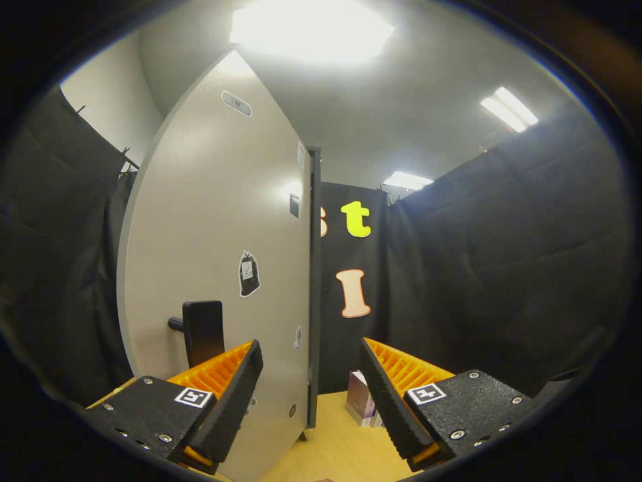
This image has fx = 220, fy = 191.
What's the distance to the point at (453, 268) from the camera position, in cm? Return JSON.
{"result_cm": 80.3}
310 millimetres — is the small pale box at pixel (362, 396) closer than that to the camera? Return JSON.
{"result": false}
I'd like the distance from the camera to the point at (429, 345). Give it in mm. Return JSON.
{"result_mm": 774}
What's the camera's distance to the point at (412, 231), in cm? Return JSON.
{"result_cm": 109.5}
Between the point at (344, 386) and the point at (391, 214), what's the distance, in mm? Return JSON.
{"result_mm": 1096}
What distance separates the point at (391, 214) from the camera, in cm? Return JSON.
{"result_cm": 123.7}
